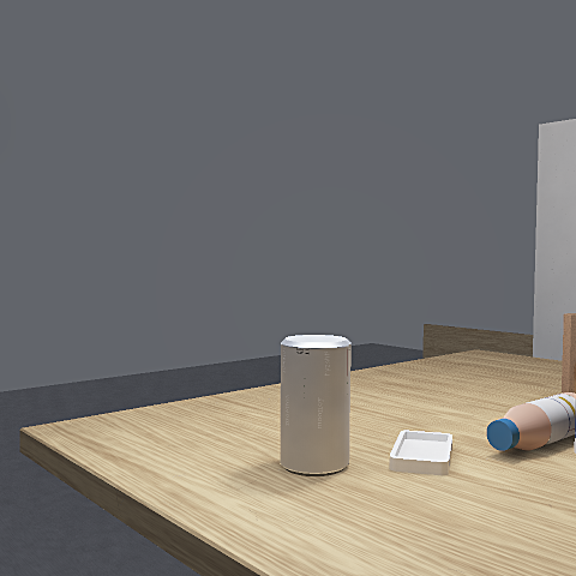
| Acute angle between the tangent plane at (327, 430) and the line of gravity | 0 deg |
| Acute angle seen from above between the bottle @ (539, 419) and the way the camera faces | 52 deg |
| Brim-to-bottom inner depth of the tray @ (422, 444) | 0.8 cm |
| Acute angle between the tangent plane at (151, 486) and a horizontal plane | 0 deg |
